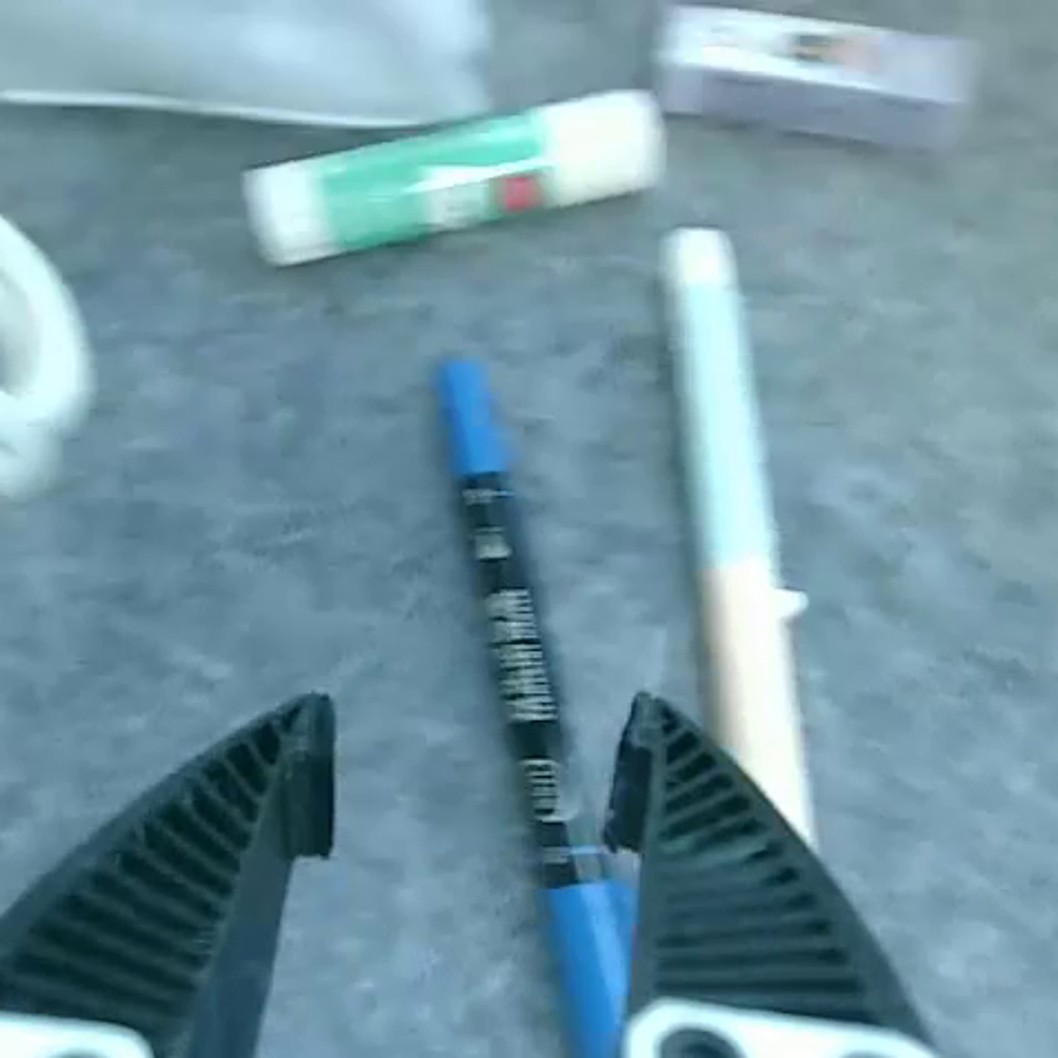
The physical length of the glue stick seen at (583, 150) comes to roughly 8.7 centimeters.
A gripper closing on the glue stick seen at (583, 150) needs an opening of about 2.0 centimeters.
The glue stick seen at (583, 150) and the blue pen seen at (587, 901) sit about 14.4 centimeters from each other.
